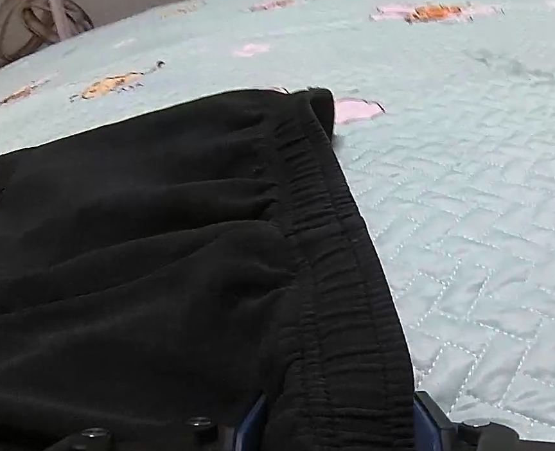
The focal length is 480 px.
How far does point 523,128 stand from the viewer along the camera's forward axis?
0.29m

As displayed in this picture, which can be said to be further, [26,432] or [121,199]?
[121,199]

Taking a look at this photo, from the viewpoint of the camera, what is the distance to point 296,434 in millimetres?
119

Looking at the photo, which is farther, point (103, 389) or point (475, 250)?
point (475, 250)

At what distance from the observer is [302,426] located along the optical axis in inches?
4.73

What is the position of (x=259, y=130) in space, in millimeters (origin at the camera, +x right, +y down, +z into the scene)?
(-12, -57, 287)

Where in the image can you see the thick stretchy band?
[342,280]

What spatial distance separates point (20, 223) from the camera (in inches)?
11.68

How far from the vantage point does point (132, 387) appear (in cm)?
15.9

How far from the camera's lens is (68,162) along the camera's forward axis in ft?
1.11

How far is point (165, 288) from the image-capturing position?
0.20m

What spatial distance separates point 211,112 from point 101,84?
0.40 m

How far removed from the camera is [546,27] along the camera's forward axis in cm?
50.8

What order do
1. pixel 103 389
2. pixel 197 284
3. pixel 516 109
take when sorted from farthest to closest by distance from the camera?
1. pixel 516 109
2. pixel 197 284
3. pixel 103 389

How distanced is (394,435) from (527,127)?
0.853 ft

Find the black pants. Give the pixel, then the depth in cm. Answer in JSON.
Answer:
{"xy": [96, 266], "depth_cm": 22.0}

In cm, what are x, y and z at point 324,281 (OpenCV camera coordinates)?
(1.6, 1.9, 16.1)

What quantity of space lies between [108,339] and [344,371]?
0.10m

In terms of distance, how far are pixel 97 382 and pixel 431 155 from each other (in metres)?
0.22
